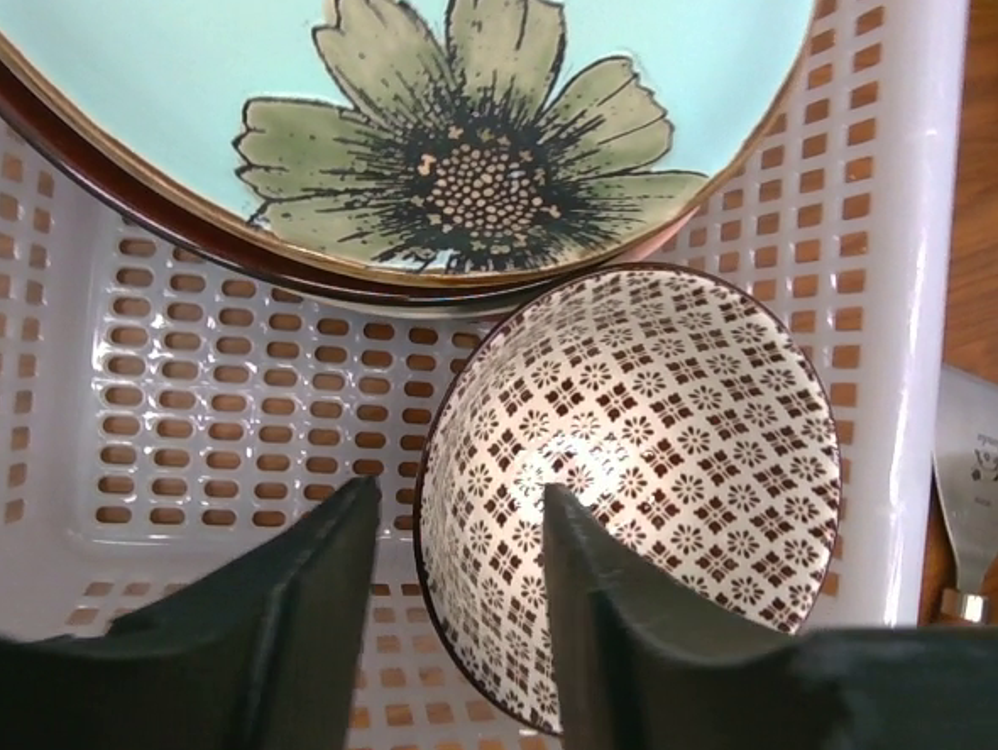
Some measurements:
Is the gripper pointing at the plastic bin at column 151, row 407 tightly enough, meaning within 0.043 m? Return a boolean.
False

How far left or right should I steer the arm to line up with the wooden-handled metal spatula at column 981, row 415, in m? No need to be exact.
0.24 right

How far is the fingertip position from the small patterned bowl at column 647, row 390, in m? No need to be exact. Just the number.
0.08

how far do the fingers have to go forward to get to the plastic bin
[m] No need to be exact. Just the number.
0.06

How far is the wooden-handled metal spatula at column 981, row 415 in front of your fingers, counting only the direction they point, in m? No need to be exact. Just the number.
0.11

